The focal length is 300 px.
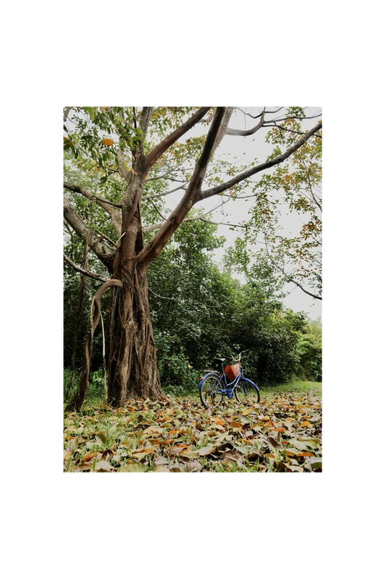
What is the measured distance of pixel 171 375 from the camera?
17.5 feet

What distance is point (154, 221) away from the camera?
6000 mm

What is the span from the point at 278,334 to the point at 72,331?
4.25 metres

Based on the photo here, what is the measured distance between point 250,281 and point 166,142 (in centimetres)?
454

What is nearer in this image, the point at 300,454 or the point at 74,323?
the point at 300,454

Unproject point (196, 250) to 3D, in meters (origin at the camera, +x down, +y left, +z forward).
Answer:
(-0.83, -0.08, 6.32)

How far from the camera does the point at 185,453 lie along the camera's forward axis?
1.35 m

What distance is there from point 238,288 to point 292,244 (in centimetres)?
175

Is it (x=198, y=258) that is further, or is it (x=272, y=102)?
(x=198, y=258)

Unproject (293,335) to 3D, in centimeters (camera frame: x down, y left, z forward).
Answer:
(106, -233, 694)

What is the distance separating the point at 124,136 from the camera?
2301mm

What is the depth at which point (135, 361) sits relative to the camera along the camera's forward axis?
3391mm

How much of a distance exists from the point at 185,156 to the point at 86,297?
119 inches

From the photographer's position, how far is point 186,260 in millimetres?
6270

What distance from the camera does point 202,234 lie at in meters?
6.30

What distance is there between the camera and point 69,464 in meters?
1.29

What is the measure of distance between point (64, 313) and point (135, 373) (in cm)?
271

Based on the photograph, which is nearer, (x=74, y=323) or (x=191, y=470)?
(x=191, y=470)

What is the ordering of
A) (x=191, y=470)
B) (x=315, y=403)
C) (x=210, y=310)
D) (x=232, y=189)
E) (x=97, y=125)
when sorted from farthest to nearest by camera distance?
(x=210, y=310) → (x=232, y=189) → (x=315, y=403) → (x=97, y=125) → (x=191, y=470)

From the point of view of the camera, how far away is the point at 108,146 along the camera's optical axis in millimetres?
2359

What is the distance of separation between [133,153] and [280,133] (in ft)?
6.85

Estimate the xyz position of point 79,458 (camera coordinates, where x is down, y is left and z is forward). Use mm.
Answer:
(798, 536, 1414)

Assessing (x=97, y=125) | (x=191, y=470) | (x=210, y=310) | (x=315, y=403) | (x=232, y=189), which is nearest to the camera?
(x=191, y=470)
